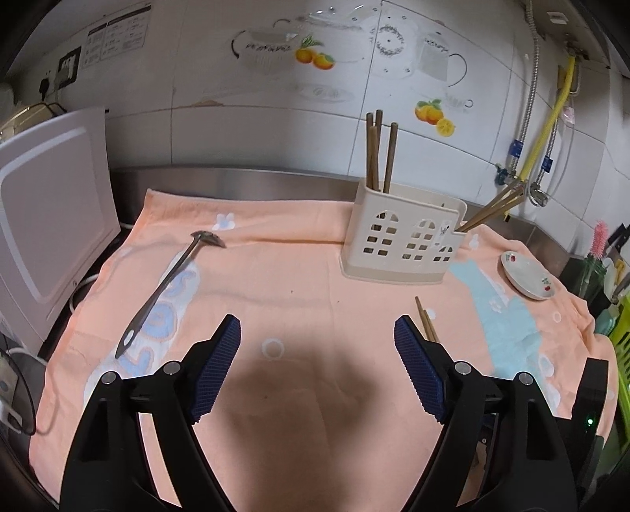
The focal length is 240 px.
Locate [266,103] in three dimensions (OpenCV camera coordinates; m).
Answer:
(-0.083, -0.247, 0.336)

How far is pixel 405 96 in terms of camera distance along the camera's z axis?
1.130 feet

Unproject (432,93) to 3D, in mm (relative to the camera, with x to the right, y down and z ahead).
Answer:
(215, -299, 339)

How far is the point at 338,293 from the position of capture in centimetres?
34.0

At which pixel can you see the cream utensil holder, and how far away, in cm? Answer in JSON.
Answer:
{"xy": [406, 240], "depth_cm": 33.5}

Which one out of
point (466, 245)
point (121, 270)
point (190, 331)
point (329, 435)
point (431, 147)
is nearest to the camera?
point (329, 435)

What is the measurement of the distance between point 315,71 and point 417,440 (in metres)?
0.512

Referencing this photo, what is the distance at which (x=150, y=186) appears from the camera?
359mm

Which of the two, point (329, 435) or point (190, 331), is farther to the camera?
point (190, 331)

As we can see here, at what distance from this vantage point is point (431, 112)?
1.189ft

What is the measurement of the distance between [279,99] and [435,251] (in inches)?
13.84

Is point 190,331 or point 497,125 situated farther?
point 497,125

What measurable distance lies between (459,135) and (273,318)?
481 millimetres

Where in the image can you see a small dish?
[528,276]

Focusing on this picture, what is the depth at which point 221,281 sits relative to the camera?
309 millimetres

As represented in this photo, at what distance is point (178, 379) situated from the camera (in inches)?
2.54

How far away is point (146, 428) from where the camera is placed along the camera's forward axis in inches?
5.40

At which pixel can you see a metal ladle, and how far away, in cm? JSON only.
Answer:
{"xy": [153, 297], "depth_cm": 25.0}

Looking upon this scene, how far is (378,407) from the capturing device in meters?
0.207

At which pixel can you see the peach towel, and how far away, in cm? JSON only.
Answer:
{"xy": [299, 284], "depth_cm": 34.1}

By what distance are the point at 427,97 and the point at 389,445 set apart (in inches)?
20.45
